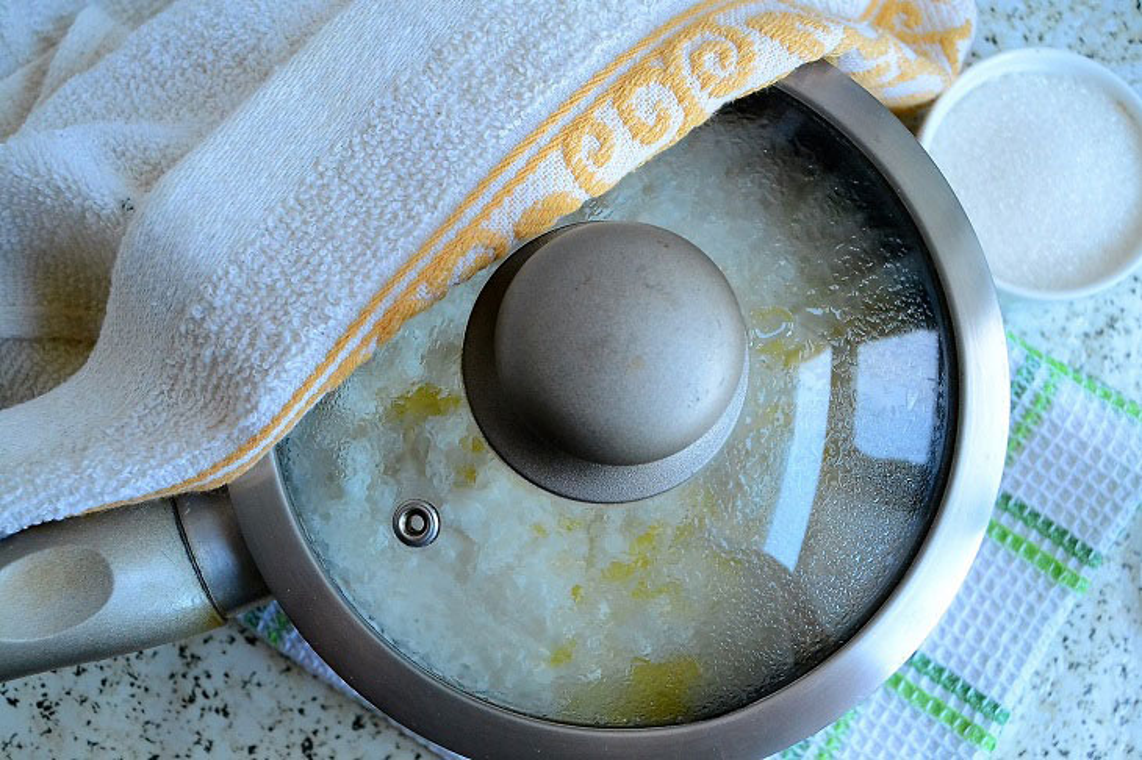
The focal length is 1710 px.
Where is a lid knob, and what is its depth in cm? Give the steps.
Position in the image: (606, 360)
Edges: (468, 388), (743, 332)
Span in the image = sqrt((743 - 468)^2 + (388 - 332)^2) = 281 px
Real span: about 5.4 cm
Distance = focal length * real span / span in the image = 1710 * 5.4 / 281 = 32.9 cm
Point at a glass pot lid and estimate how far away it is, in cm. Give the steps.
Position in the image: (701, 537)
Edges: (391, 645), (931, 274)
Span in the image = sqrt((931 - 391)^2 + (645 - 274)^2) = 655 px
Real span: about 14.2 cm
Distance = focal length * real span / span in the image = 1710 * 14.2 / 655 = 37.1 cm
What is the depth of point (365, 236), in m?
0.343
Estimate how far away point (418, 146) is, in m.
0.345
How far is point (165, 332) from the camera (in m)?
0.349
